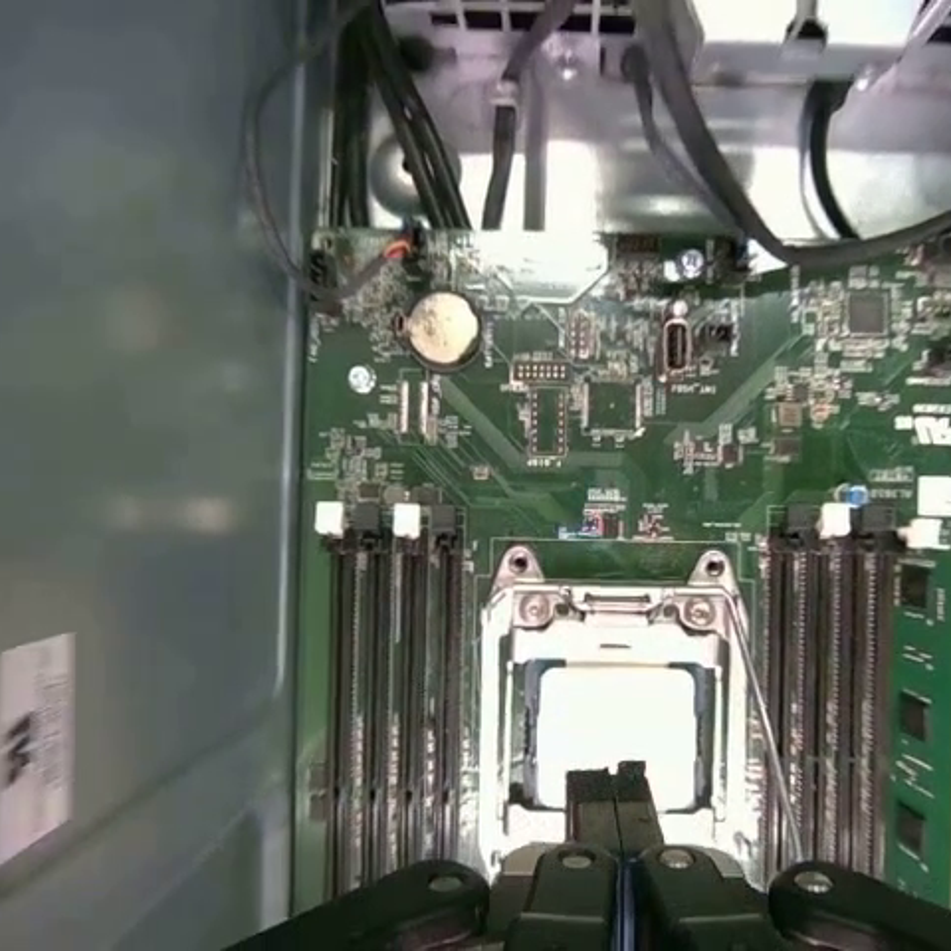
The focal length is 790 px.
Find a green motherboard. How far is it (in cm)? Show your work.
Location: (878, 434)
Opposite edges: (746, 865), (758, 263)
Span in the image = sqrt((758 - 746)^2 + (865 - 263)^2) = 602 px
Actual span: about 17.2 cm
Depth = focal length * actual span / span in the image = 790 * 17.2 / 602 = 22.6 cm
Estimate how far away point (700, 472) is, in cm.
22.7
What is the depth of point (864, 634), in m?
0.221
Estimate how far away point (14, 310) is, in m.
0.109
